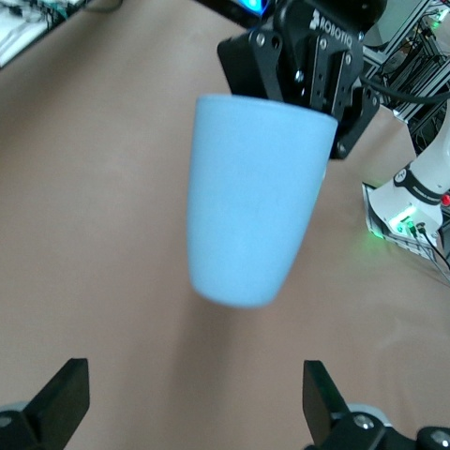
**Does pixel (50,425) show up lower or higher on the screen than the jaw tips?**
lower

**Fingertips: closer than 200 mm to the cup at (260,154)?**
yes

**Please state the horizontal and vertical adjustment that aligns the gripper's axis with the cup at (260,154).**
right 30 mm, up 98 mm

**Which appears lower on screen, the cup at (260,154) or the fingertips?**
the fingertips

